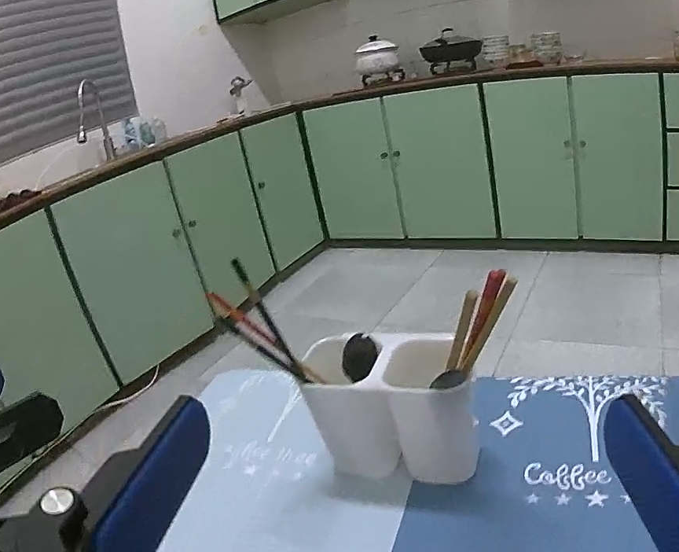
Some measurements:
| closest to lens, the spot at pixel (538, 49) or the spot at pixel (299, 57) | spot at pixel (538, 49) |
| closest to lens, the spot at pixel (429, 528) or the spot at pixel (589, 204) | spot at pixel (429, 528) |
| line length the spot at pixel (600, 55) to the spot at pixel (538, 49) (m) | 0.49 |
